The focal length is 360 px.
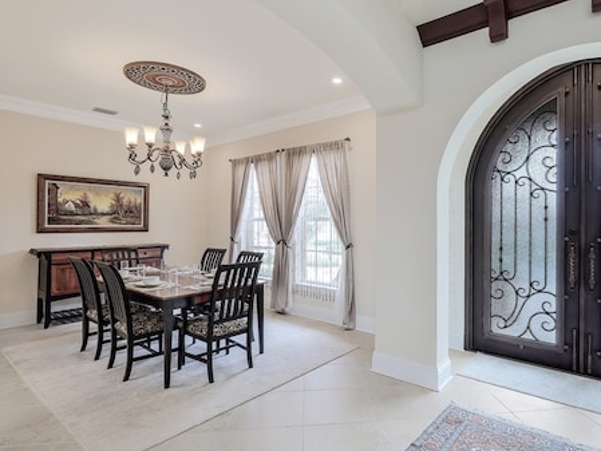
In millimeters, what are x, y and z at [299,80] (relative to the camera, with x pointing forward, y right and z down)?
(4080, 14, -1603)

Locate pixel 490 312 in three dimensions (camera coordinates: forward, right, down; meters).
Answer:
(3.38, 1.89, 0.86)

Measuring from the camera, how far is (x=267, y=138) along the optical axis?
5.86 m

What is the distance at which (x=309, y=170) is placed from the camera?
5.18 metres

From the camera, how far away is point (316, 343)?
13.3 feet

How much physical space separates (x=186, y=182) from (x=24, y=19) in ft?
12.2

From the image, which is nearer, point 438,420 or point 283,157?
point 438,420

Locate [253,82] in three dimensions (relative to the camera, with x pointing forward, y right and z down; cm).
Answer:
(418, -49, -160)

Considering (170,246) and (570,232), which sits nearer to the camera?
(570,232)

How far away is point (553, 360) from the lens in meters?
2.97

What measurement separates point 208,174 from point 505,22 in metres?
5.56

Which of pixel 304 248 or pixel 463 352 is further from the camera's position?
pixel 304 248

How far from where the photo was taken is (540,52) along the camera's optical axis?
2.28m

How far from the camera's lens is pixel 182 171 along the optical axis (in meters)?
6.68

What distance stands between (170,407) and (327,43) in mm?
2841

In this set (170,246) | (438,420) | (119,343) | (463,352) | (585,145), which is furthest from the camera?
(170,246)

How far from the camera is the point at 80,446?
2423 millimetres

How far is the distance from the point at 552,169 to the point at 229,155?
5.01 meters

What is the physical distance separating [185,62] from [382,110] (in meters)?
2.00

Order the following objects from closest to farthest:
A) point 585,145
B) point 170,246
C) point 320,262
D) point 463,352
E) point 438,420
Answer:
1. point 438,420
2. point 585,145
3. point 463,352
4. point 320,262
5. point 170,246

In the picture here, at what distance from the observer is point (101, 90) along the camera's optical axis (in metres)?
4.64

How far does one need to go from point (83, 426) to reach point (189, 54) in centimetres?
308

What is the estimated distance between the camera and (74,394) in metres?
3.11
